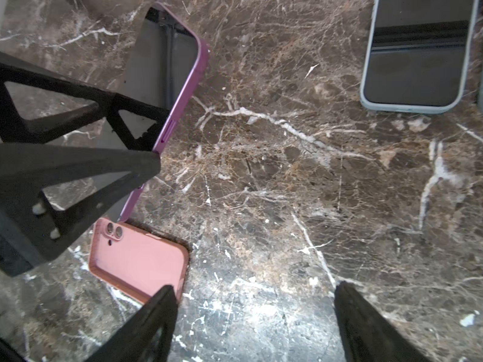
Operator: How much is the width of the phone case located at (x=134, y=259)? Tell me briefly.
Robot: 77 millimetres
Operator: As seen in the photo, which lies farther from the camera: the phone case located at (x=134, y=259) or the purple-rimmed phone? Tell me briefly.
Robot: That would be the phone case.
